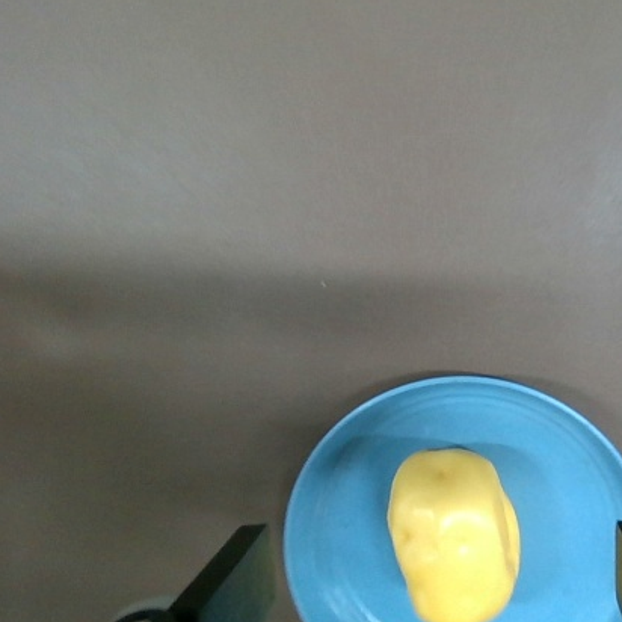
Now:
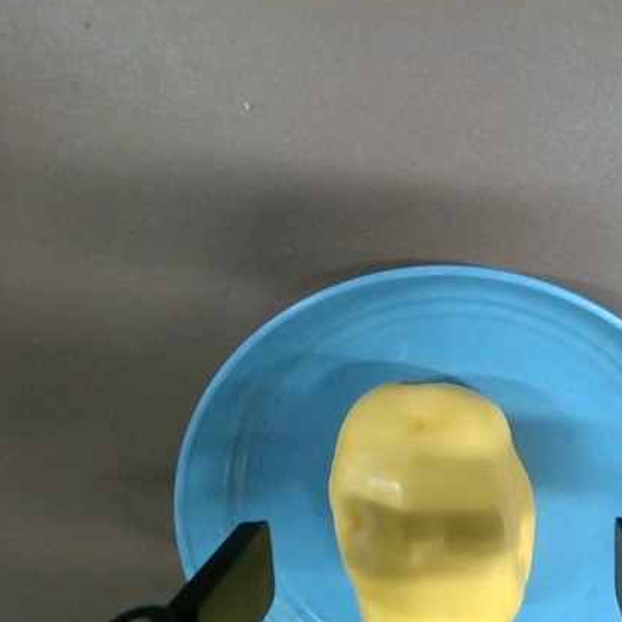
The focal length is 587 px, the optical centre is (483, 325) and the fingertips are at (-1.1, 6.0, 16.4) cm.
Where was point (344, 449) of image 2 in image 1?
[396, 492]
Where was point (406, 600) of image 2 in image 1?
[440, 586]
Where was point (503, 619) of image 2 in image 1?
[501, 599]
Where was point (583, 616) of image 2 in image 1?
[559, 608]
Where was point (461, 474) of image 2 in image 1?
[469, 505]
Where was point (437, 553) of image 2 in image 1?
[457, 554]
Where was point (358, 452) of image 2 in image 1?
[405, 493]
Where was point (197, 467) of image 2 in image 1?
[299, 514]
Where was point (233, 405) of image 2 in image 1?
[321, 472]
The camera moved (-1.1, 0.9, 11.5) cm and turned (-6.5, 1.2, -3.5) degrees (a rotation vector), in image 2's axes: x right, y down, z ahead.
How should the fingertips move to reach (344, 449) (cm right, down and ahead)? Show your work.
In image 1: (396, 492)
Lens distortion: small, but the point shifts too little to triangulate reliably
Estimated depth: about 17.2 cm
Right of the camera = (x - centre x) * depth / focal length = (344 - 483) * 17.2 / 587 = -4.1 cm
Down from the camera = (y - centre y) * depth / focal length = (449 - 325) * 17.2 / 587 = 3.6 cm
Offset = (right, down, depth) - fingertips = (-4.1, 3.6, 17.2) - (-1.1, 6.0, 16.4) = (-3.0, -2.4, 0.8) cm
Is that point where the fingertips would close? no
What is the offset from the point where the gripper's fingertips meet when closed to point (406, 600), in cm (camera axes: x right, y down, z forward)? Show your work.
In image 1: (440, 586)
Lens distortion: small
Corrected for the turn = (440, 586) rotated by (6.5, -1.2, 3.5) degrees = (416, 507)
Disparity in y = 507 - 600 = -93 px
Pixels from centre = 507 - 325 = 182 px
Depth = (focal length * move down - pixels from centre * move ahead) / disparity = (587 * 0.9 - 182 * 11.5) / (-93) = (528.3 - 2093) / (-93) = -1564.7 / (-93) = 16.8 cm
Right of the camera = (x - centre x) * depth / focal length = (406 - 483) * 16.8 / 587 = -2.2 cm
Down from the camera = (y - centre y) * depth / focal length = (600 - 325) * 16.8 / 587 = 7.9 cm
Offset = (right, down, depth) - fingertips = (-2.2, 7.9, 16.8) - (-1.1, 6.0, 16.4) = (-1.1, 1.9, 0.4) cm
Is that point where the fingertips would close? no
